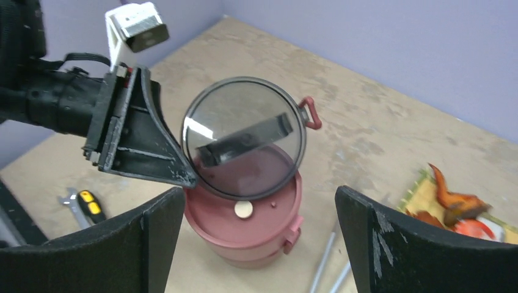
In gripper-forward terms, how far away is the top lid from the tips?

5.4 in

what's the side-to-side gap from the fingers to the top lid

0.8 in to the left

